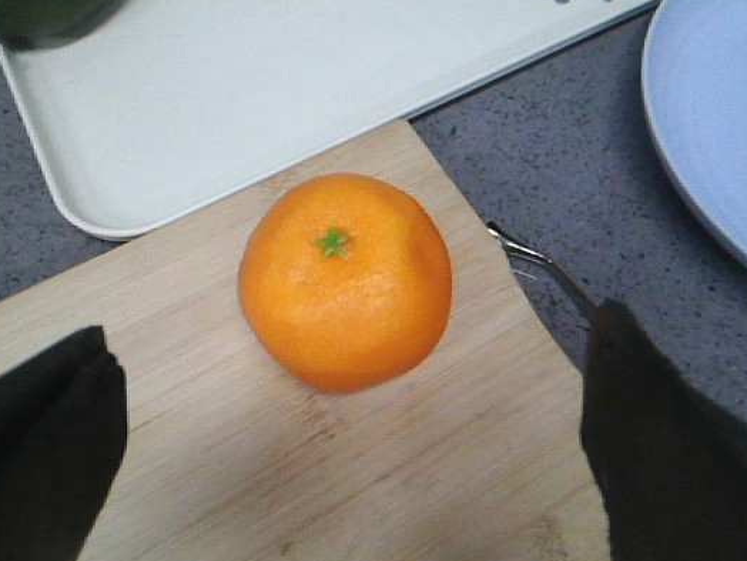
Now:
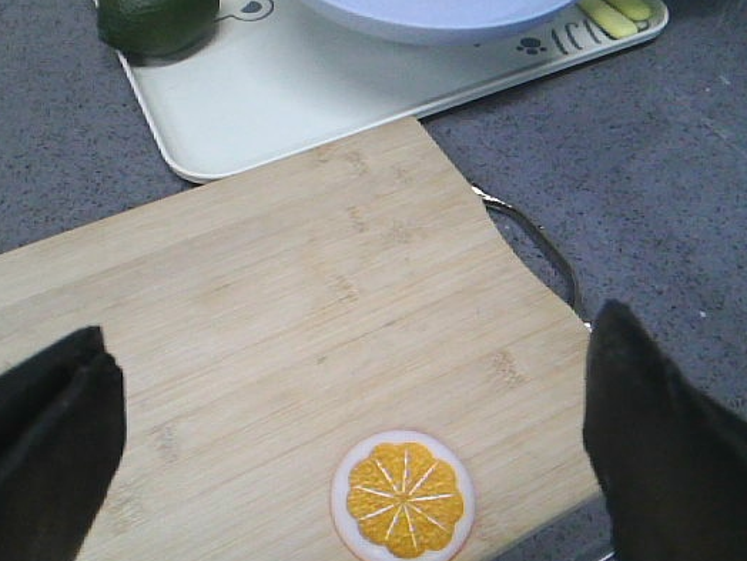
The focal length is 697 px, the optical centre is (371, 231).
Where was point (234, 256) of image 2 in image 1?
[157, 370]
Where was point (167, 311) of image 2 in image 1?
hidden
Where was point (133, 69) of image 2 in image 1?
[14, 57]
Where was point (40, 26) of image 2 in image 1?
out of view
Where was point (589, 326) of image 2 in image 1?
hidden
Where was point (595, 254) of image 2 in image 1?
[665, 325]
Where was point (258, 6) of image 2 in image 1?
out of view
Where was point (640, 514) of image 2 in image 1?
on the gripper
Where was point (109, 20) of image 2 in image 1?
out of view
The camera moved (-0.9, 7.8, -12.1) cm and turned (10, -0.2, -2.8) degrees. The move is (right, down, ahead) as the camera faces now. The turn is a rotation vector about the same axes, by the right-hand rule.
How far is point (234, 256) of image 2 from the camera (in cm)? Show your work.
Match in image 1: (157, 370)
Lens distortion: small
Without the rotation = (157, 370) rotated by (-10, 0.2, 2.8) degrees = (139, 491)
Parallax in y = 491 − 256 = 235 px
Pixels from centre = 491 − 231 = 260 px
Depth = (focal length × move down − pixels from centre × move ahead) ÷ parallax = (697 × 7.8 − 260 × (-12.1)) ÷ 235 = (5436.6 − (-3146)) ÷ 235 = 8582.6 ÷ 235 = 36.5 cm
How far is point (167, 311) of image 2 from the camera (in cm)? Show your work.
Match in image 1: hidden, so can't triangulate
Estimated depth ≈ 34.4 cm
